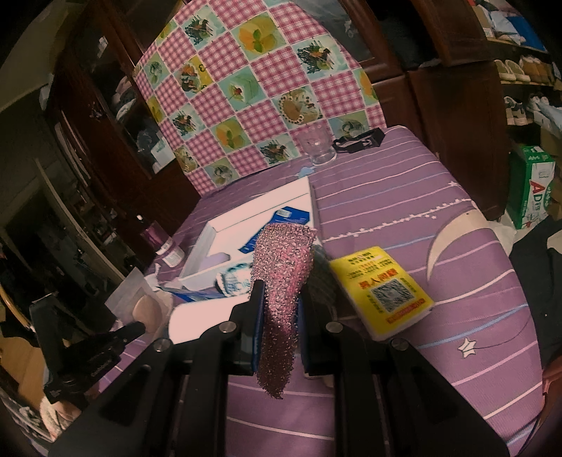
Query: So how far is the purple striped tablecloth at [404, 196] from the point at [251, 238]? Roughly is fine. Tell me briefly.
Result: I get 28 cm.
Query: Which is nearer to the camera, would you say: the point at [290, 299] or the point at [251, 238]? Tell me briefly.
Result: The point at [290, 299], I think.
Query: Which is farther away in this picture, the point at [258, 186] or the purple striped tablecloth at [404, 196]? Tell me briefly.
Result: Farther: the point at [258, 186]
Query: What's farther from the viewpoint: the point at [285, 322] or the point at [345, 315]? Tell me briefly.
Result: The point at [345, 315], by depth.
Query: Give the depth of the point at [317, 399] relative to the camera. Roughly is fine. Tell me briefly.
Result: Its depth is about 15 cm.
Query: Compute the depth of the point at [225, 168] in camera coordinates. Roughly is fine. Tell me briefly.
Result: Its depth is about 77 cm.
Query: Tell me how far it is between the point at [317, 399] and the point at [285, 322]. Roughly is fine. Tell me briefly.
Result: About 13 cm.
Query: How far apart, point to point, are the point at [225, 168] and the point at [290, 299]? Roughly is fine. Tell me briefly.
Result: Estimated: 76 cm.
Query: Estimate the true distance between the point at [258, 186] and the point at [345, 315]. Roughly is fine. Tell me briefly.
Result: ~51 cm
